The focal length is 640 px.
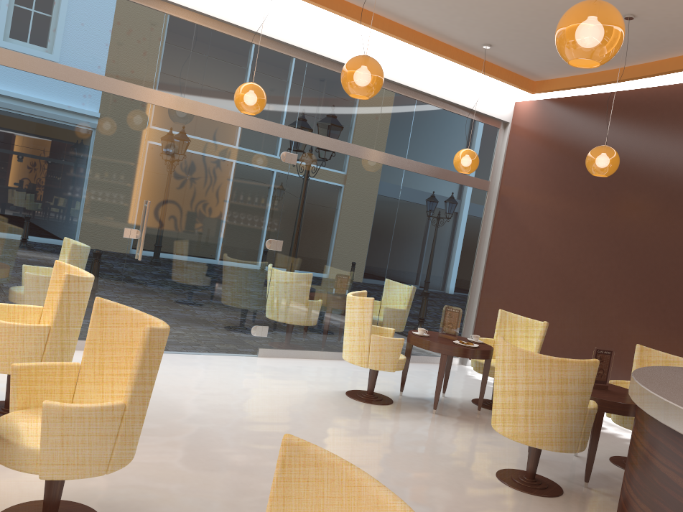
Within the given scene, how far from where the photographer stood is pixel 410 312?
334 inches

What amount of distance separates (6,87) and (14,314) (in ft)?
7.56

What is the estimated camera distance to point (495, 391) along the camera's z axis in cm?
461

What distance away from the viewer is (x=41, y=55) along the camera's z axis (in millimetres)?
5730

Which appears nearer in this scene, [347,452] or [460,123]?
[347,452]

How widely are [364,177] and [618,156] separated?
300 centimetres

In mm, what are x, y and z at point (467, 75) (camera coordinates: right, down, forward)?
(1647, -2362, 8337)

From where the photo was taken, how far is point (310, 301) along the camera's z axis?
7.61 metres

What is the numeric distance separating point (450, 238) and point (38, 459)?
676cm

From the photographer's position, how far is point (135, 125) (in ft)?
20.5

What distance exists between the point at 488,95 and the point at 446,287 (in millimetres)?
2688

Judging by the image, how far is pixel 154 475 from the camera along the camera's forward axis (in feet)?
12.1

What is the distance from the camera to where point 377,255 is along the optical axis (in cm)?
807

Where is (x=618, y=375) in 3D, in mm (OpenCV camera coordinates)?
(3094, 1342, 7112)

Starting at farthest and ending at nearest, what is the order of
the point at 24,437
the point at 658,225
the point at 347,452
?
the point at 658,225 > the point at 347,452 > the point at 24,437

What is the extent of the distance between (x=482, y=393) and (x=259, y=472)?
3.08 m

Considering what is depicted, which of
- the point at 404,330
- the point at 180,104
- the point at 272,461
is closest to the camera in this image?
the point at 272,461

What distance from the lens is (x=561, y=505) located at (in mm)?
4295

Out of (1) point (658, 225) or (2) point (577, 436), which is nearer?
(2) point (577, 436)

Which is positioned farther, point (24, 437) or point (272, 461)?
point (272, 461)

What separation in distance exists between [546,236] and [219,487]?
19.3 feet

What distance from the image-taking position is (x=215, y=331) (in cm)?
699

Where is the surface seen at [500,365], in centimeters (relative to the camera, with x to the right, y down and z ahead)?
(113, 78, 452)
